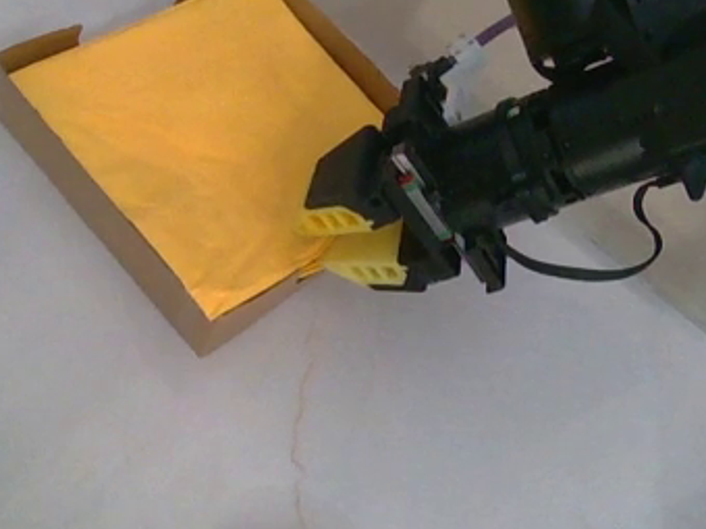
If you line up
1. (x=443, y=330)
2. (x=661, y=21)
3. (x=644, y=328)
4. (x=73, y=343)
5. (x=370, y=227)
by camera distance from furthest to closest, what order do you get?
1. (x=644, y=328)
2. (x=443, y=330)
3. (x=73, y=343)
4. (x=370, y=227)
5. (x=661, y=21)

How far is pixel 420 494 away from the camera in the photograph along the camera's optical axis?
0.476m

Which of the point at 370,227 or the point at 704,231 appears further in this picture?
the point at 704,231

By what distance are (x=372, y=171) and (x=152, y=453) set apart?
0.626 ft

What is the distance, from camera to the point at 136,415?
440 millimetres

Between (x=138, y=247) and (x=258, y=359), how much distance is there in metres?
0.098

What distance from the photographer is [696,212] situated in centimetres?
62.2

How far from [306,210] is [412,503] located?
18.0cm

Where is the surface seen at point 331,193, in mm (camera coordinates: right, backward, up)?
(-12, -419, 36)

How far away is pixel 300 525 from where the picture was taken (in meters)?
0.443

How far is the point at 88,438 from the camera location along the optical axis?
16.75 inches

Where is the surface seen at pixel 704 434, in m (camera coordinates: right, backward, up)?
(0.237, -0.569, -0.115)

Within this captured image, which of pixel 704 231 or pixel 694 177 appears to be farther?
pixel 704 231

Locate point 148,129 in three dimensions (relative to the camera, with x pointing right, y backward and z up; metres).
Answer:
(-0.124, -0.487, 0.082)

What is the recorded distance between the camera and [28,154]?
49.4 cm

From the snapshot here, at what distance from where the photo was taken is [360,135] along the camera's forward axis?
0.432 m

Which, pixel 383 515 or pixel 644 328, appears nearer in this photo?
pixel 383 515

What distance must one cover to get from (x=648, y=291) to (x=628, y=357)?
66 millimetres

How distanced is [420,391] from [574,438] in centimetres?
10.7

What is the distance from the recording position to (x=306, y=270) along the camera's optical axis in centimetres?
47.0

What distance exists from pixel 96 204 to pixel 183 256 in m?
0.064

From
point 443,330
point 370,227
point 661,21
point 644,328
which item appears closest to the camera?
point 661,21

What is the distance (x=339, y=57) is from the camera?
0.566 meters
